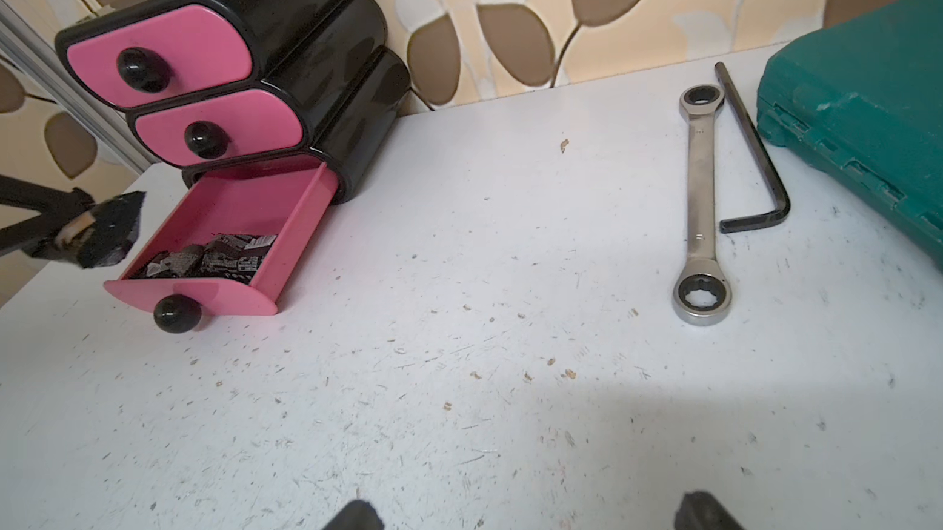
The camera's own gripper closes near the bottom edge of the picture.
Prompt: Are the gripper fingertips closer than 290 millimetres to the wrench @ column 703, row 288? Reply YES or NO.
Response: YES

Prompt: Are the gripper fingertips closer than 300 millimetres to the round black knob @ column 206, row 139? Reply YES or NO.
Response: NO

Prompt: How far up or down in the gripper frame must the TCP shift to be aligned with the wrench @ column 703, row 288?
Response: down by 24 millimetres

